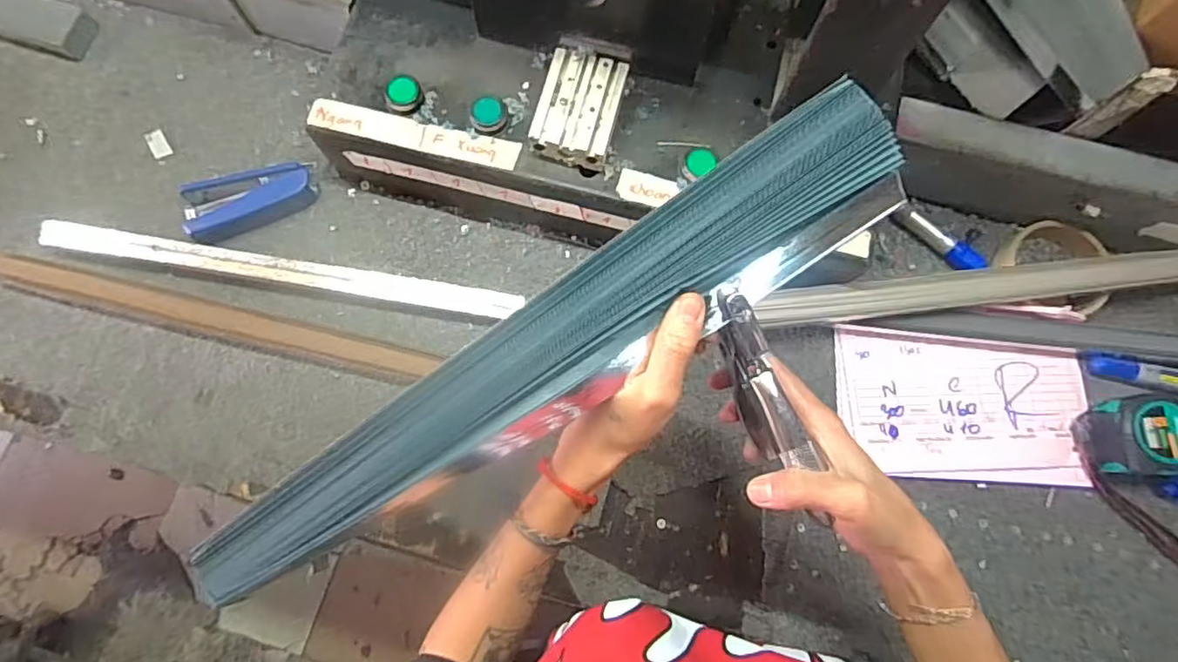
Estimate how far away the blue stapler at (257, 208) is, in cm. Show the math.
Endpoints: (182, 224), (318, 191)
True size ≈ 12.4 cm
Size in the image = √((318 − 182)² + (224 − 191)²) = 140 px
Focal length ≈ 610 px
Depth = focal length × true size / size in the image = 610 × 12.4 / 140 = 54.0 cm
